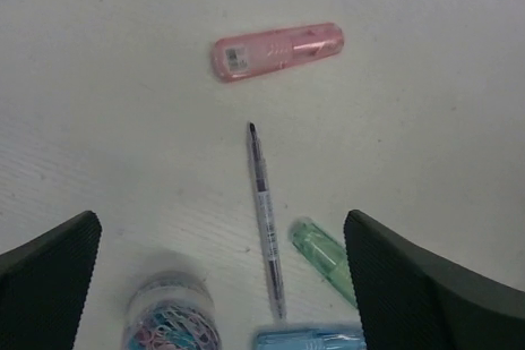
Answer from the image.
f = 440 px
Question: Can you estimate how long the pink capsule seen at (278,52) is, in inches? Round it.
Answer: Approximately 3 inches

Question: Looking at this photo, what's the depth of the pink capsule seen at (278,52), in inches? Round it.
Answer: Approximately 11 inches

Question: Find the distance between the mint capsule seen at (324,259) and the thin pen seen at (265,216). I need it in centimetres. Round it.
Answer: Approximately 5 centimetres

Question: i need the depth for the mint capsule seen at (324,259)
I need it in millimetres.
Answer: Approximately 301 millimetres

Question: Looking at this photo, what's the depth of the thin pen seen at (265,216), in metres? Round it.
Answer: Approximately 0.29 metres

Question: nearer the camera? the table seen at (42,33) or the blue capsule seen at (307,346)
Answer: The table

